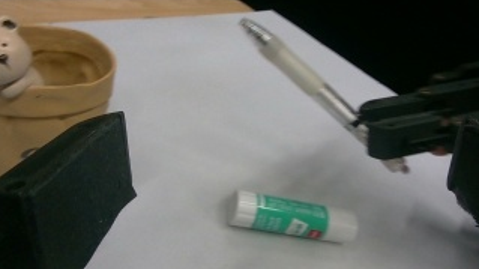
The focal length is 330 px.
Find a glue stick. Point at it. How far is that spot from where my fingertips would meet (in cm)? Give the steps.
Where the fingertips would meet: at (285, 134), depth ≈ 11.4 cm
Glue stick: at (293, 217), depth ≈ 23.2 cm
Ahead = object depth − fingertip depth = 23.2 − 11.4 = 11.8 cm
Right of the fingertips ≈ 1.6 cm
Down from the fingertips ≈ 6.7 cm
Total distance = √(ahead² + right² + down²) = √(11.8² + 1.6² + 6.7²) = 13.7 cm
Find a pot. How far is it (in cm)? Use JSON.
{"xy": [36, 104], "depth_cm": 16.9}
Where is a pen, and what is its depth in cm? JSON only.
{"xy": [301, 75], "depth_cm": 16.6}
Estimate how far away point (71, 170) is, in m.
0.065
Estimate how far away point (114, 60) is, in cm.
20.6
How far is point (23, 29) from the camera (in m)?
0.201
